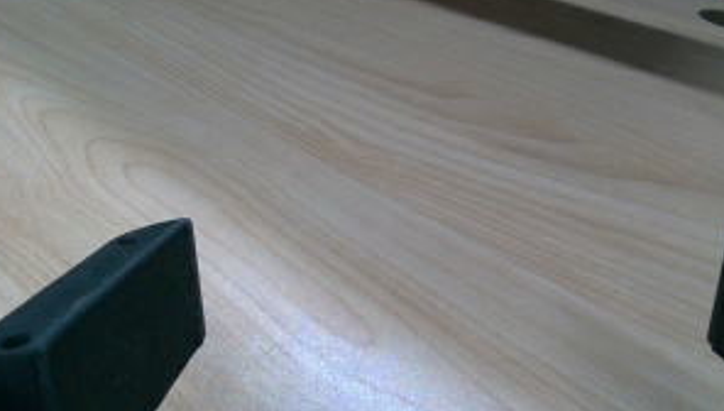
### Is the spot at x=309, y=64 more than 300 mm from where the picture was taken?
Yes.

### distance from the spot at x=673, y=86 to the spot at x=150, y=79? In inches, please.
14.4 in.

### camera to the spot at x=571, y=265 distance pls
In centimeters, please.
22.5 cm.

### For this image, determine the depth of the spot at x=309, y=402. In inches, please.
6.8 in.

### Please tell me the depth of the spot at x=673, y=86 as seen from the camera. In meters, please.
0.377 m.

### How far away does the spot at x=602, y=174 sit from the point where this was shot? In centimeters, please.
28.2 cm.

